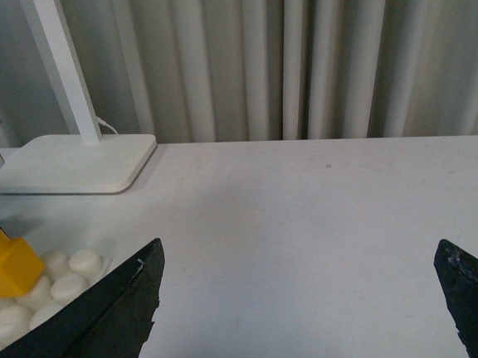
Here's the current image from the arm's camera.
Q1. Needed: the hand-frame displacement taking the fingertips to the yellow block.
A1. left by 20.0 cm, down by 12.2 cm, forward by 10.9 cm

